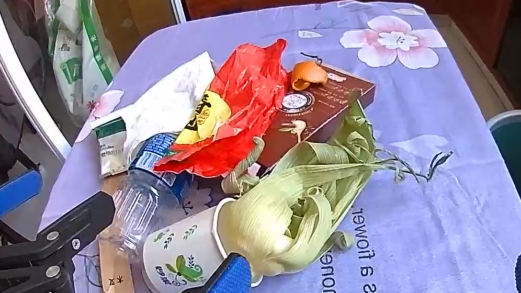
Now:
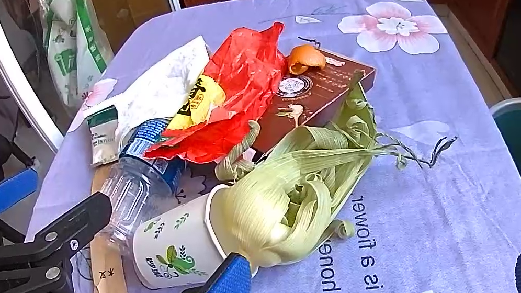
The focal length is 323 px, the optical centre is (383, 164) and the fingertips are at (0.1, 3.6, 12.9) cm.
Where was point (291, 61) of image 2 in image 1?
[294, 77]
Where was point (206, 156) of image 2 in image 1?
[213, 170]
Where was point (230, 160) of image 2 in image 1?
[236, 175]
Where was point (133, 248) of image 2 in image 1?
[143, 257]
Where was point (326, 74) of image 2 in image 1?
[327, 89]
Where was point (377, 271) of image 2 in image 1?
[375, 280]
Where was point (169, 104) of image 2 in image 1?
[176, 119]
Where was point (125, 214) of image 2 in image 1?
[135, 224]
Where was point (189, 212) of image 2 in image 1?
[197, 224]
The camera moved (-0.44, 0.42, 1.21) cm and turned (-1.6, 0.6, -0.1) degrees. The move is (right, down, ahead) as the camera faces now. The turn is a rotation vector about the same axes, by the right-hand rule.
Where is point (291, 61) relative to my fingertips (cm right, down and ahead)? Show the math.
Match in image 1: (294, 77)
Lens distortion: small
Corrected for the turn = (294, 77) rotated by (1.6, -0.6, 0.1) degrees = (290, 67)
Disparity in y = 67 - 61 = 6 px, too small to triangulate
Depth by eye ≈ 31.7 cm
Right of the camera ≈ -9.6 cm
Down from the camera ≈ -10.8 cm
From the fingertips = (right, down, depth) - fingertips = (-9.6, -10.8, 31.7) - (0.1, 3.6, 12.9) = (-9.7, -14.4, 18.8) cm
Between the fingers? no
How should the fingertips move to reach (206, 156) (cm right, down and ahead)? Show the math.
Match in image 1: (213, 170)
Lens distortion: too large to triangulate
Depth by eye ≈ 20.9 cm
Right of the camera ≈ -12.8 cm
Down from the camera ≈ -0.6 cm
From the fingertips = (right, down, depth) - fingertips = (-12.8, -0.6, 20.9) - (0.1, 3.6, 12.9) = (-12.9, -4.2, 8.0) cm
Between the fingers? no
